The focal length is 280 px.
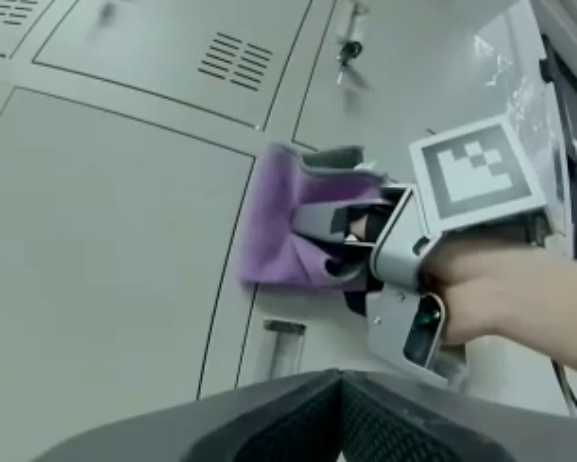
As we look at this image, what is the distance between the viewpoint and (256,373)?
9.66 inches

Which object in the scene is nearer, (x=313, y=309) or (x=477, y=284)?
(x=477, y=284)

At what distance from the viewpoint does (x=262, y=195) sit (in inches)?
10.03

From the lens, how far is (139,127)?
24.8cm

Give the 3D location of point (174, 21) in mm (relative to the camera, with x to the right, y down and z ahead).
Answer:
(-131, -229, 271)

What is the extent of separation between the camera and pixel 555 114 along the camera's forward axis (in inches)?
58.42

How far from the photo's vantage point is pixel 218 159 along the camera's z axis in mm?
265

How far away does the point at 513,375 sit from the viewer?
27.3 cm

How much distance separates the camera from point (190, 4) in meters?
0.279

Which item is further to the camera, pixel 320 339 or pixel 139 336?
pixel 320 339

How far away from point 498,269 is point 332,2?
406mm

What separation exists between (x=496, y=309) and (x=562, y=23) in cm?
522.6

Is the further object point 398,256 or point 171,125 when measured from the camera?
point 171,125

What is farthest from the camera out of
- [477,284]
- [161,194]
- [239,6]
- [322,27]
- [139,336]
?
[322,27]

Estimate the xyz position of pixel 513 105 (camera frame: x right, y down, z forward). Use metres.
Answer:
(0.569, -0.334, 0.566)

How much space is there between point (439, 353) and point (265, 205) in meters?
0.183

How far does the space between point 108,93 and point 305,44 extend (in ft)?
0.740

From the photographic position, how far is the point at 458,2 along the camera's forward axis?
101.3 centimetres

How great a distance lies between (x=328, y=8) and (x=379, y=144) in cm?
21.3

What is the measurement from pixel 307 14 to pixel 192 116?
8.45 inches

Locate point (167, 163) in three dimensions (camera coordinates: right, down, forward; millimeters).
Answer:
(-110, -61, 252)

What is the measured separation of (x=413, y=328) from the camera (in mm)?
156

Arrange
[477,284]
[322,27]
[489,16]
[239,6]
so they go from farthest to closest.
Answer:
[489,16] > [322,27] > [239,6] > [477,284]
